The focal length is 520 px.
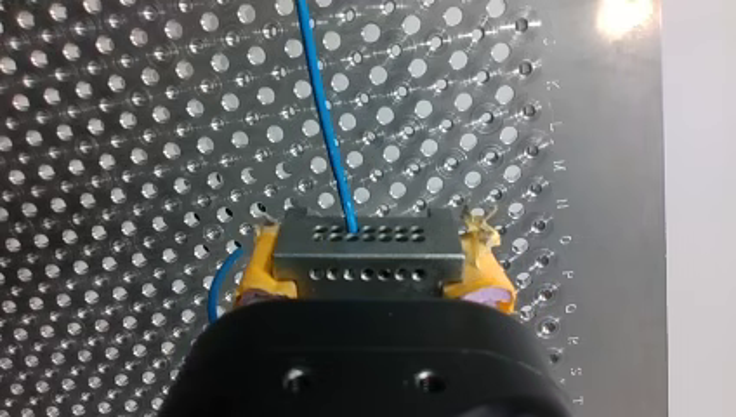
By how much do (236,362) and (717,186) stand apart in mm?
334

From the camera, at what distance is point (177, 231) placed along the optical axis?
1.058 feet

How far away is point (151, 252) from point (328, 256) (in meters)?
0.244

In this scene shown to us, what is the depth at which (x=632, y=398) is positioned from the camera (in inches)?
13.25

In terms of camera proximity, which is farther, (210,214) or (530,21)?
(210,214)

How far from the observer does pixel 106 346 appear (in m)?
0.351

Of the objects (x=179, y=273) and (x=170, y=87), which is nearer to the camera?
(x=170, y=87)

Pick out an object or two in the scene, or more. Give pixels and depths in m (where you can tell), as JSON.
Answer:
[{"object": "blue cable", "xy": [322, 105]}, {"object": "grey connector", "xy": [368, 249], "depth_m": 0.119}]

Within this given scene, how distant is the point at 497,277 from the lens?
0.122 m

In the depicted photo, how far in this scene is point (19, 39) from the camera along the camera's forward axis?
0.293 m

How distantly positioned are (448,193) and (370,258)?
20.1cm

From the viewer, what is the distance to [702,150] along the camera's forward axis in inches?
12.23

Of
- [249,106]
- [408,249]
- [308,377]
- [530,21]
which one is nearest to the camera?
[308,377]

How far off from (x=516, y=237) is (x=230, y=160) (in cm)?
17.8

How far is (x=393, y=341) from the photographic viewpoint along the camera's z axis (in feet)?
0.271

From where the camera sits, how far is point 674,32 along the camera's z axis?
0.292 metres

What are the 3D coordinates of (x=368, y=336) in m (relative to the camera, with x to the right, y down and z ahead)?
(0.000, 0.018, 0.084)

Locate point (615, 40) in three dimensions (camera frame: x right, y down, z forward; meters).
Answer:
(0.129, -0.096, 0.277)
